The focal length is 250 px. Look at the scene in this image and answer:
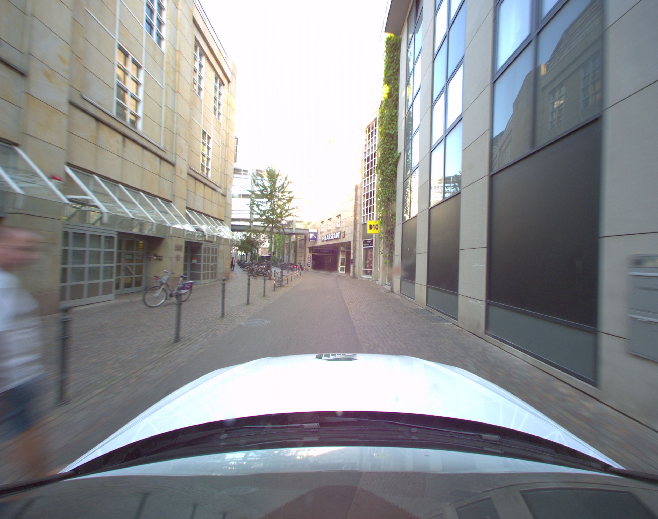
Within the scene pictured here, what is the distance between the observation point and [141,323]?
5863 mm

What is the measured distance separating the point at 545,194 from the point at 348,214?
2013 centimetres

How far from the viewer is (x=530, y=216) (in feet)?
12.1

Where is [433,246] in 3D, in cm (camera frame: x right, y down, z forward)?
(305, -38, 730)

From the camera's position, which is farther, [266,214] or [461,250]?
[266,214]

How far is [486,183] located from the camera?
15.7ft

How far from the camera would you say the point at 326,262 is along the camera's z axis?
42.9m

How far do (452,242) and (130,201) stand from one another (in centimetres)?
1052

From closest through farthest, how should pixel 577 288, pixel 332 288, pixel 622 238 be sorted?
1. pixel 622 238
2. pixel 577 288
3. pixel 332 288

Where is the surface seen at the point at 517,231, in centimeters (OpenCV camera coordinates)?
(299, -44, 393)

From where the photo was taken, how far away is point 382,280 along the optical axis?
1532 cm

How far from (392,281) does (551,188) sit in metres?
9.26

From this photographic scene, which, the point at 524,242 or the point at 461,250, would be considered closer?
the point at 524,242

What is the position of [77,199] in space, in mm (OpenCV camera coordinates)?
(-6563, -1552, 6657)

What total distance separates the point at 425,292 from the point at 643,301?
219 inches

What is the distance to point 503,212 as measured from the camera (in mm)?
4288

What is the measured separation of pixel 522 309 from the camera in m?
3.77

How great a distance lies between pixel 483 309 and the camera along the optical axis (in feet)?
15.6

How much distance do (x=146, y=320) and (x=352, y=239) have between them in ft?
58.0

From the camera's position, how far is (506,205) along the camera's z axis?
4.18m

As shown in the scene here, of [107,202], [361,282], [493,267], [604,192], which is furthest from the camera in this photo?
[361,282]

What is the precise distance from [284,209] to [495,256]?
58.0 ft
